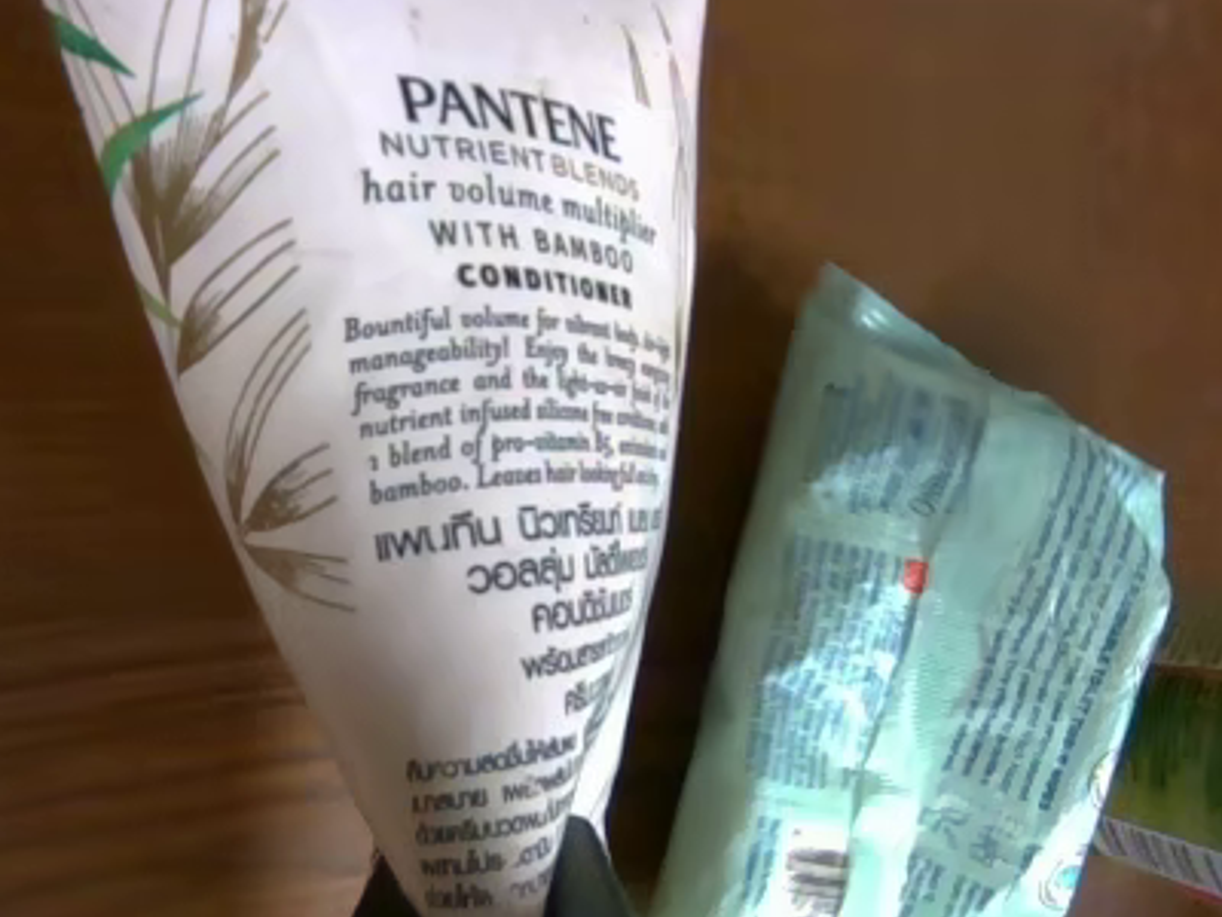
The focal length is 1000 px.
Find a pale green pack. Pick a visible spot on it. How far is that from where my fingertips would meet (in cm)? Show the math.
Where the fingertips would meet: at (494, 879), depth ≈ 9.5 cm
Pale green pack: at (945, 603), depth ≈ 16.6 cm
Forward = object depth - fingertip depth = 16.6 - 9.5 = 7.1 cm
Right of the fingertips ≈ 7.5 cm
Down from the fingertips ≈ -2.1 cm
Straight-line distance = √(forward² + right² + down²) = √(7.1² + 7.5² + (-2.1)²) = 10.5 cm
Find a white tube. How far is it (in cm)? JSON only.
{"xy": [395, 145], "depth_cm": 8.2}
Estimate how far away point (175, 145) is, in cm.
7.9
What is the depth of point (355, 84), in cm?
8.1
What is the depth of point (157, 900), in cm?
14.4
